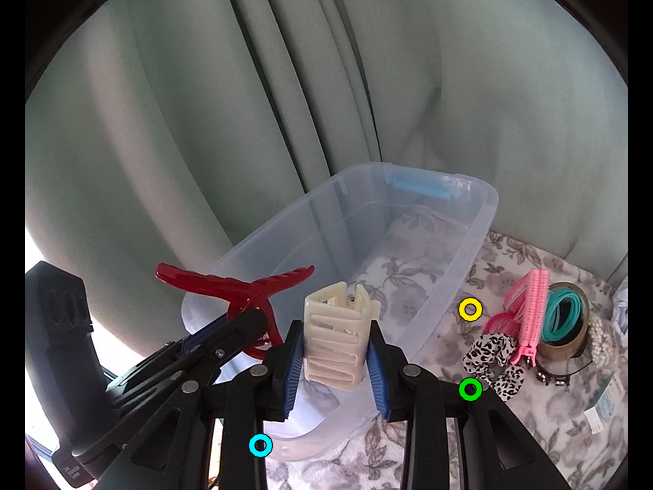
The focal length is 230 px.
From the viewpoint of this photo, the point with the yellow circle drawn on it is 277 millimeters away.
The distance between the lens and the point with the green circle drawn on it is 60 millimeters.
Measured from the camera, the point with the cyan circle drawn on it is 45 millimeters away.
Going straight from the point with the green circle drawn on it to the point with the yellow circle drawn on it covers 263 millimeters.
